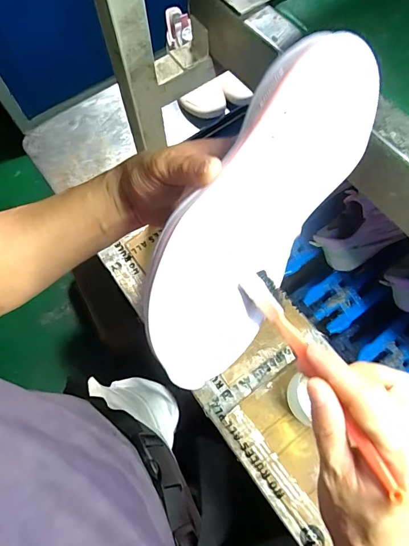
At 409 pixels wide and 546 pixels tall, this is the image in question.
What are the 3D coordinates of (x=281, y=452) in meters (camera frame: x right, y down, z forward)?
(0.119, 0.278, 0.587)

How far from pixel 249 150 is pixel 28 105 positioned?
138.2cm

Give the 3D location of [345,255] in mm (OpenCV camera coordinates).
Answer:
(262, -33, 706)

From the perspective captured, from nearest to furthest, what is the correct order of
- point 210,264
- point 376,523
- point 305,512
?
point 376,523
point 210,264
point 305,512

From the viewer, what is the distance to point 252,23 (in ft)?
1.33

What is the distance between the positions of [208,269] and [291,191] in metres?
0.09

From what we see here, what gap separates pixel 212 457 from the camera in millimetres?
385

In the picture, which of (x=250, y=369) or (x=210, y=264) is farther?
(x=250, y=369)

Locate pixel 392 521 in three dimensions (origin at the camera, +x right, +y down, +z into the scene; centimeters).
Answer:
(10.7, 14.1, 21.5)

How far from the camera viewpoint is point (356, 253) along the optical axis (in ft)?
2.31

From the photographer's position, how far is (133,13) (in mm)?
393

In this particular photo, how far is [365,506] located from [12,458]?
0.21 m

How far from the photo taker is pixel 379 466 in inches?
8.68

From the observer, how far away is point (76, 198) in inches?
13.57

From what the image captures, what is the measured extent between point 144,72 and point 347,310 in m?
0.53

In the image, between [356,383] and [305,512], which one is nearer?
[356,383]

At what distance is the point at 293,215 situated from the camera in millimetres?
295

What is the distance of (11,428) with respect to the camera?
245mm

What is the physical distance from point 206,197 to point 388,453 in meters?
0.19

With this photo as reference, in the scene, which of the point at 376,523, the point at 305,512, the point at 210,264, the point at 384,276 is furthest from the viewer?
the point at 384,276

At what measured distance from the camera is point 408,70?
379mm

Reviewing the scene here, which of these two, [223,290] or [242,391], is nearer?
[223,290]

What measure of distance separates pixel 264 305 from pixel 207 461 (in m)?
0.19
